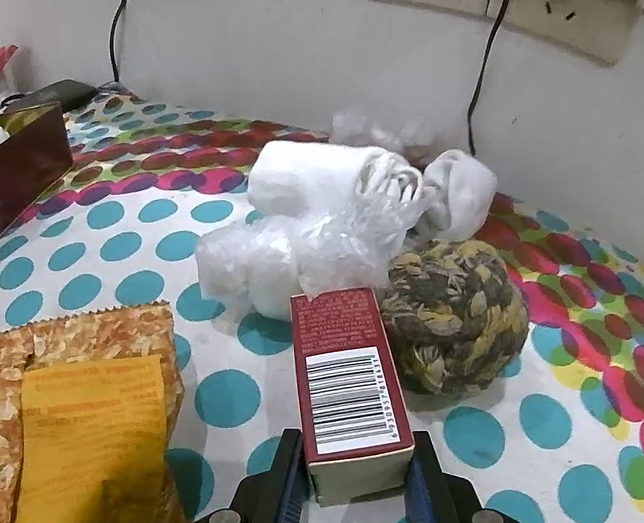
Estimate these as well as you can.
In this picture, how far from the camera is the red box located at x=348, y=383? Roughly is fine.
Looks like 11 cm.
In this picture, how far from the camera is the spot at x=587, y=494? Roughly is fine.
Looks like 11 cm.
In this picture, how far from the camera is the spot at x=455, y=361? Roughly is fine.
Looks like 11 cm.
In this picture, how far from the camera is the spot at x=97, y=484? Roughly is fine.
Looks like 8 cm.
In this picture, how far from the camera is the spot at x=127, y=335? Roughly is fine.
Looks like 12 cm.
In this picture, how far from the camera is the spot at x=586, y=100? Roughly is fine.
Looks like 21 cm.
